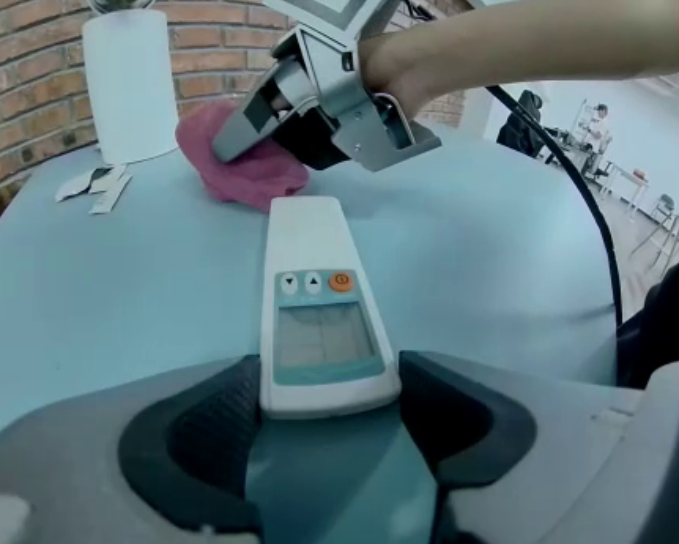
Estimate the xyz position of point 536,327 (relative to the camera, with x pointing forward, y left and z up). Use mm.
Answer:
(135, -131, -41)

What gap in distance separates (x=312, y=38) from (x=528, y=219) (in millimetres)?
289

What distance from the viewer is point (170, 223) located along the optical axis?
0.565 ft

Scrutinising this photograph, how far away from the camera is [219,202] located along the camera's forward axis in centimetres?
20.2

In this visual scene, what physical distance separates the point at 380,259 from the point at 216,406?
13.4 cm

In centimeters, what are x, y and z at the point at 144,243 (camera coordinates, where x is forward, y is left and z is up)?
(15.2, 15.2, 1.8)

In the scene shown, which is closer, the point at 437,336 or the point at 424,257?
the point at 437,336

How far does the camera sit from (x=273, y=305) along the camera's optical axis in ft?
0.344

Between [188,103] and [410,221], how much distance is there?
0.592 m

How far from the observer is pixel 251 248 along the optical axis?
163 mm

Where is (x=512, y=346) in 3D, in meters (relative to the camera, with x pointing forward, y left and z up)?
(0.125, -0.103, -0.047)

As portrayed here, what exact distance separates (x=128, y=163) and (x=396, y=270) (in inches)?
15.36

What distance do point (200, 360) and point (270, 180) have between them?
0.485ft

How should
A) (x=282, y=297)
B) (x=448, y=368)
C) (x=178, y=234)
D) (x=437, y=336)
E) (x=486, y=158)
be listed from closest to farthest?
(x=448, y=368) → (x=282, y=297) → (x=437, y=336) → (x=178, y=234) → (x=486, y=158)

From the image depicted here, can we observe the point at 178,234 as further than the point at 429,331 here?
Yes

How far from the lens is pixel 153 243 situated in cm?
15.3

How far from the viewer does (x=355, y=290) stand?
0.364 ft

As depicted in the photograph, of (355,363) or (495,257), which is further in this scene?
(495,257)

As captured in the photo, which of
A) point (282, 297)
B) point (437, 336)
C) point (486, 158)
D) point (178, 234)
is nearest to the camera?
point (282, 297)

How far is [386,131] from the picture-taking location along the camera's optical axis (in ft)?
0.457

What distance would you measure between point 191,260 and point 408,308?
14.6 cm

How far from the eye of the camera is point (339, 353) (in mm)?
96

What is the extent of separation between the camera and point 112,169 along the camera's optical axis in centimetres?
23.1
